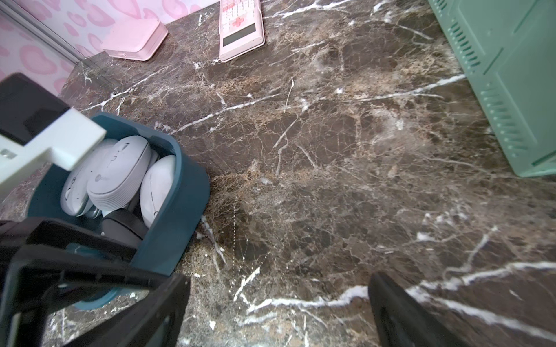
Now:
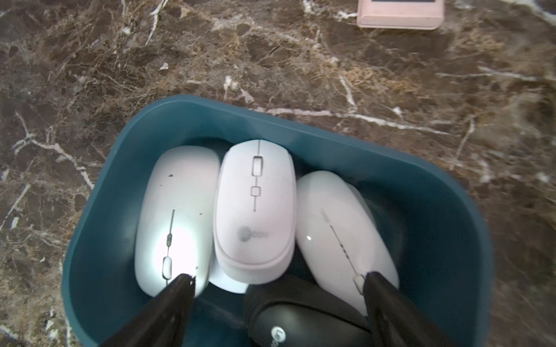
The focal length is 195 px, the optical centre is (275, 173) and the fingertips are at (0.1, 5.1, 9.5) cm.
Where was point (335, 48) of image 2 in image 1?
[213, 79]
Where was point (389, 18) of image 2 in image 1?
[233, 50]
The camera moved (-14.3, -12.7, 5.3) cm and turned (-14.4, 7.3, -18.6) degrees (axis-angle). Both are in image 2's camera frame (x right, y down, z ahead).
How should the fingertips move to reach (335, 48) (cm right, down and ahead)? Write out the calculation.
In image 1: (213, 79)
Lens distortion: small
Corrected for the turn = (213, 79) rotated by (14.4, -7.3, 18.6) degrees = (221, -22)
Disparity in x = 221 − 335 = -114 px
Pixels from centre = 221 − 275 = -54 px
Depth = (focal length × move right − pixels from centre × move ahead) / disparity = (195 × (-14.3) − (-54) × 5.3) / (-114) = (-2788.5 − (-286.2)) / (-114) = -2502.3 / (-114) = 22.0 cm
Right of the camera ≈ 6.8 cm
Down from the camera ≈ -13.3 cm
From the fingertips = (right, down, depth) − fingertips = (6.8, -13.3, 22.0) − (0.1, 5.1, 9.5) = (6.7, -18.4, 12.5) cm
Between the fingers? no
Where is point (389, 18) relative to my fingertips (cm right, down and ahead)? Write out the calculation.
In image 1: (233, 50)
Lens distortion: small
Corrected for the turn = (233, 50) rotated by (14.4, -7.3, 18.6) degrees = (256, -52)
Disparity in x = 256 − 389 = -133 px
Pixels from centre = 256 − 275 = -19 px
Depth = (focal length × move right − pixels from centre × move ahead) / disparity = (195 × (-14.3) − (-19) × 5.3) / (-133) = (-2788.5 − (-100.7)) / (-133) = -2687.8 / (-133) = 20.2 cm
Right of the camera ≈ 11.8 cm
Down from the camera ≈ -15.1 cm
From the fingertips = (right, down, depth) − fingertips = (11.8, -15.1, 20.2) − (0.1, 5.1, 9.5) = (11.7, -20.2, 10.7) cm
Between the fingers? no
